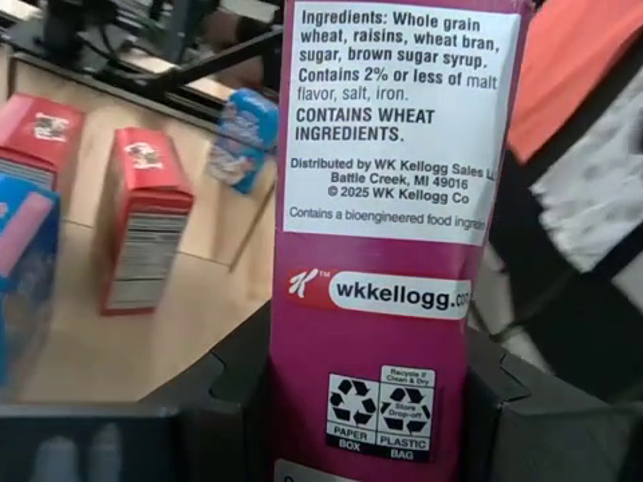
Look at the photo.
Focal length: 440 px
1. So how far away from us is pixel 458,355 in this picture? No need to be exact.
71mm
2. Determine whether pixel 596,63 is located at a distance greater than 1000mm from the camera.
yes
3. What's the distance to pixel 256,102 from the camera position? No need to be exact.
552mm
